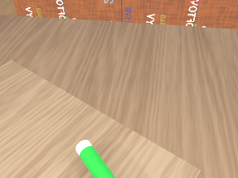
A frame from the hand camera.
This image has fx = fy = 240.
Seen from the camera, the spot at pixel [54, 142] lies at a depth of 26 cm.
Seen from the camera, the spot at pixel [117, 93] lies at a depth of 31 cm.
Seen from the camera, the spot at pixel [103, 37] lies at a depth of 41 cm.
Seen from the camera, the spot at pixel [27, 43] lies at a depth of 40 cm.
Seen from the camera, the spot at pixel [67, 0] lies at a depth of 58 cm.
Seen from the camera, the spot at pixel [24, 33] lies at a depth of 43 cm.
